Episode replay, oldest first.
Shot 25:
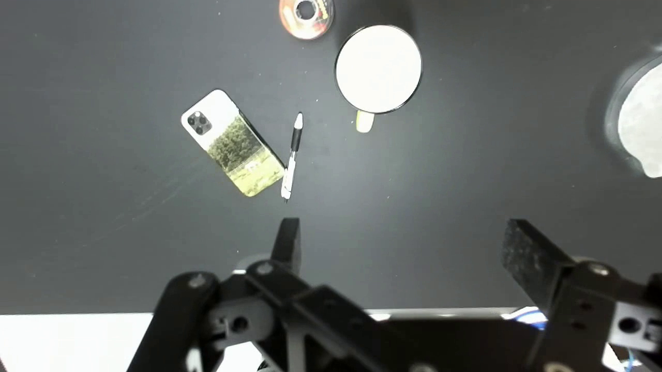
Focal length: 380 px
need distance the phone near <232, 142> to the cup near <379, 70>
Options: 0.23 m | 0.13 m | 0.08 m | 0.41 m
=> 0.23 m
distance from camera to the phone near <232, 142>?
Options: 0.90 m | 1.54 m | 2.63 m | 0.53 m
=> 0.53 m
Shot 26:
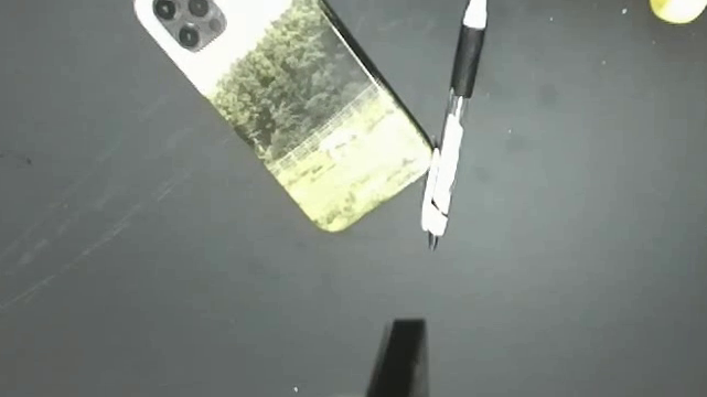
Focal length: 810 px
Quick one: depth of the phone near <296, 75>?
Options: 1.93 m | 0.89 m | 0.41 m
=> 0.41 m
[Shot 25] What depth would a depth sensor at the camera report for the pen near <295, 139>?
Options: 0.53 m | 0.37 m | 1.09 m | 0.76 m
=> 0.53 m
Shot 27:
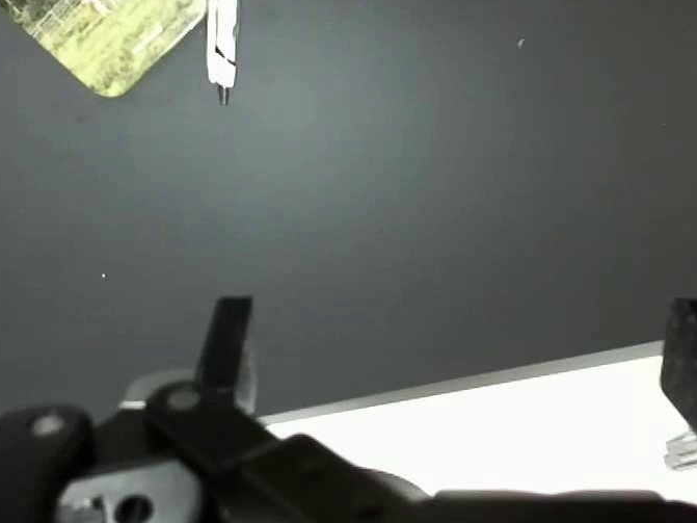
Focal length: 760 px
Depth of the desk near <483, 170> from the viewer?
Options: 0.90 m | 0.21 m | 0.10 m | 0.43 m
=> 0.43 m
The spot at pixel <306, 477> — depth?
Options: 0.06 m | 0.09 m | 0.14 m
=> 0.09 m
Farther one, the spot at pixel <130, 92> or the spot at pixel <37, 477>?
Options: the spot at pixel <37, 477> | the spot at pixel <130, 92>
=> the spot at pixel <130, 92>
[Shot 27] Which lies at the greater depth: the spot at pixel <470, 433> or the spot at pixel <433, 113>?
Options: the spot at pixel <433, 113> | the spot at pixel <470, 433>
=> the spot at pixel <470, 433>
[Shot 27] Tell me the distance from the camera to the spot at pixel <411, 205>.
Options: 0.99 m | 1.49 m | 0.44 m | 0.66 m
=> 0.44 m
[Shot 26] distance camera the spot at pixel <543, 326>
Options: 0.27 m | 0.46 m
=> 0.46 m
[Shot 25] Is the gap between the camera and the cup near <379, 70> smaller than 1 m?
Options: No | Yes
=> Yes
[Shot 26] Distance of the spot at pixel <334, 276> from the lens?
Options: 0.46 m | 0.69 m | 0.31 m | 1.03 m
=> 0.46 m
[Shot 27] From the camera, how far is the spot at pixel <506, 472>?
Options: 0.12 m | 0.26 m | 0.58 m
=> 0.58 m
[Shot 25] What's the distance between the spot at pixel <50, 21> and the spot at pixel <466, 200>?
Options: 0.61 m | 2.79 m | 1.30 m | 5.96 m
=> 0.61 m
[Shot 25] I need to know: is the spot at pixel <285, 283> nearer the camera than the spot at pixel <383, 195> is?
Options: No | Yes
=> Yes
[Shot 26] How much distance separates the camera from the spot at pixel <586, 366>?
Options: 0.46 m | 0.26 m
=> 0.46 m
